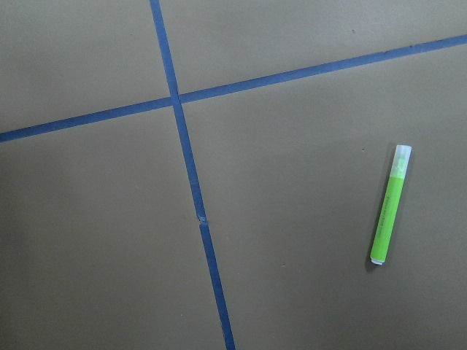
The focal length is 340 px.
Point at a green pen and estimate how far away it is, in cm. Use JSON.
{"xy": [388, 205], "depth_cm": 37.3}
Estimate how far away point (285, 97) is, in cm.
37.2
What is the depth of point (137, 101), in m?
0.369
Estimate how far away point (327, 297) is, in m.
0.380
